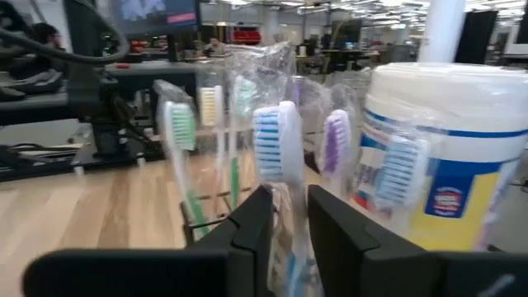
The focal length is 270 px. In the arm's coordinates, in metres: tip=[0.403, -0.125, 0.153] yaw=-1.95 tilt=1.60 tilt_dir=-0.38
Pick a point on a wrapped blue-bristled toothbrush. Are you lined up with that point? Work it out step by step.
Wrapped blue-bristled toothbrush: pixel (276, 148)
Spot straight below the gripper: below the image
Gap right in the image ≈ -0.005 m
Gap up in the image ≈ -0.011 m (as if seen from straight overhead; perspective puts the point's pixel above the landing spot)
Image right, in the arm's axes = (cos(yaw), sin(yaw)) = (cos(-1.95), sin(-1.95)) = (-0.370, -0.929)
Image up, in the arm's axes = (-sin(yaw), cos(yaw)) = (0.929, -0.370)
Move = gap right × image right + gap up × image up = -0.005 × (-0.370, -0.929) + (-0.011) × (0.929, -0.370) = (-0.008, 0.009) m
New position = tip + move = (0.403, -0.125) + (-0.008, 0.009) = (0.395, -0.116) m
Distance to move = √((-0.008)² + 0.009²) = 0.012 m
Lined up (within 0.02 m)? 0.012 < 0.02, so yes
